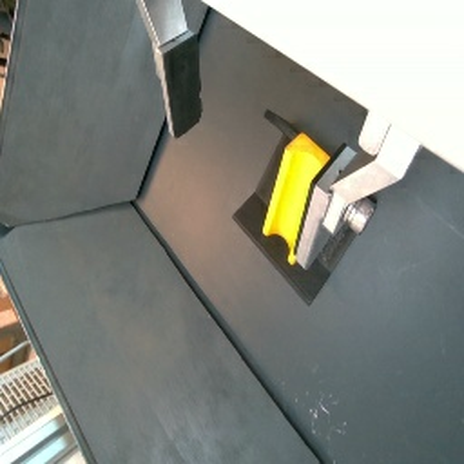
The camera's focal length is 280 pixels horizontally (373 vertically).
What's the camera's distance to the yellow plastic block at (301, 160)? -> 26.5 cm
